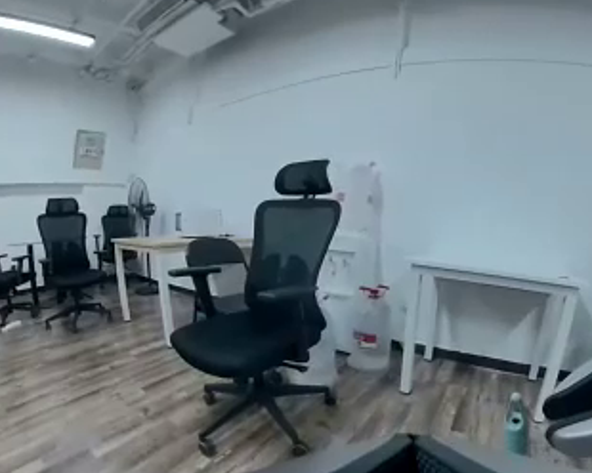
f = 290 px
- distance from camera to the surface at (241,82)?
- Roughly 304.4 cm.
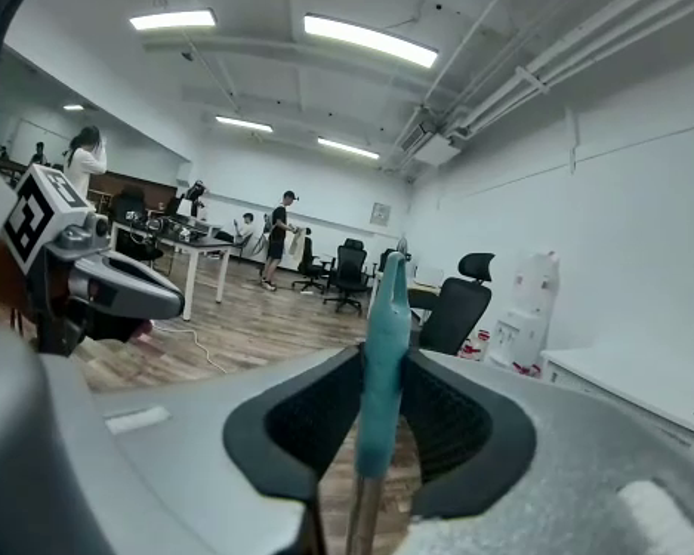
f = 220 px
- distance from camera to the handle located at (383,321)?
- Roughly 9.9 cm.
